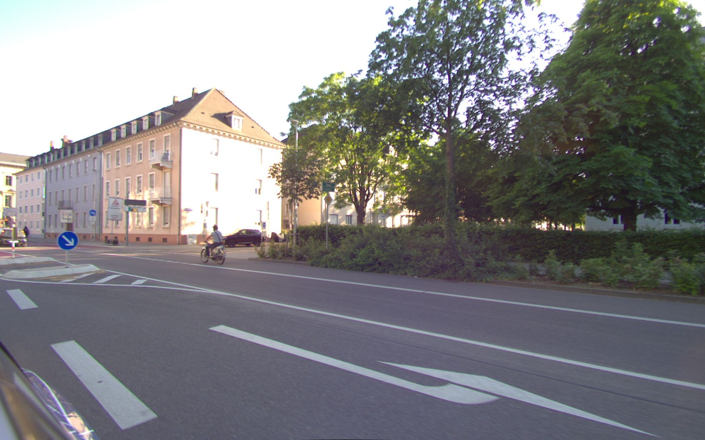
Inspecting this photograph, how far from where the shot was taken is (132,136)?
4194cm

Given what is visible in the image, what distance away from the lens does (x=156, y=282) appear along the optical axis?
32.1 feet

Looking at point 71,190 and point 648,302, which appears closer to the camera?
point 648,302

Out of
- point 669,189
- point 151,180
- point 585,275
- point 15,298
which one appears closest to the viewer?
point 15,298

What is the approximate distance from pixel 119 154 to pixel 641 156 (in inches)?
1872

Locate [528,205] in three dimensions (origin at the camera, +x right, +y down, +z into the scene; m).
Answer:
(8.39, -0.60, 16.92)

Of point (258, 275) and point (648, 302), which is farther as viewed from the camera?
point (258, 275)

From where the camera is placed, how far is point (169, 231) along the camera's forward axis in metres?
35.0

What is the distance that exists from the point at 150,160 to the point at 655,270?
3812 cm

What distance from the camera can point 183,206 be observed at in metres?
34.1

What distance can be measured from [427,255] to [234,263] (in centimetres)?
766

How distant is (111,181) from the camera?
43.8 metres

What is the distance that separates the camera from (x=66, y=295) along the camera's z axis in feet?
26.4

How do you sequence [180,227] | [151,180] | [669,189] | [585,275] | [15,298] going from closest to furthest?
[15,298]
[585,275]
[669,189]
[180,227]
[151,180]

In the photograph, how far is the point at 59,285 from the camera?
934cm

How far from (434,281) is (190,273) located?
315 inches

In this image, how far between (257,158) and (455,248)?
32730mm

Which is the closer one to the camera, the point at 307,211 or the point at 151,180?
the point at 151,180

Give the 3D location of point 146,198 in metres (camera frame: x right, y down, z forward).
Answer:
(-20.94, -2.06, 38.23)

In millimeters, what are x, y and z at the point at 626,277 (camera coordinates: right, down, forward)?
(7435, 1505, 9738)

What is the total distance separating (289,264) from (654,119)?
16.2 meters

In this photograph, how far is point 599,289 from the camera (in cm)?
918

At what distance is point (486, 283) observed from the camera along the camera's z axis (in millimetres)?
10773
